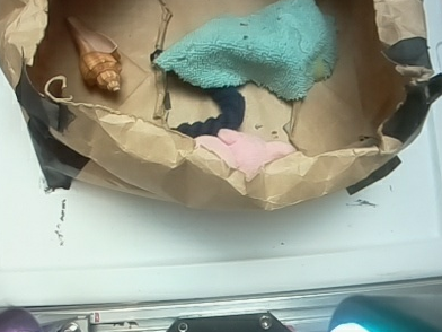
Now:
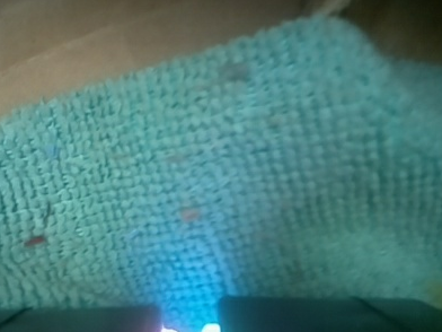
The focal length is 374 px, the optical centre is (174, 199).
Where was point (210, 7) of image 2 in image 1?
out of view
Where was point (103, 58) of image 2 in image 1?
out of view
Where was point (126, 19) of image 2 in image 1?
out of view
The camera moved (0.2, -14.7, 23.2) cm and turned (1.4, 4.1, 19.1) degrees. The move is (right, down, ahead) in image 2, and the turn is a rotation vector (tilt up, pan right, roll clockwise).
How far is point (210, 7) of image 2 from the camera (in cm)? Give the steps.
In image 1: out of view, so can't triangulate
Depth by eye ≈ 7.3 cm
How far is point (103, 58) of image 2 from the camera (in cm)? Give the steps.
In image 1: out of view, so can't triangulate
Depth by eye ≈ 7.2 cm
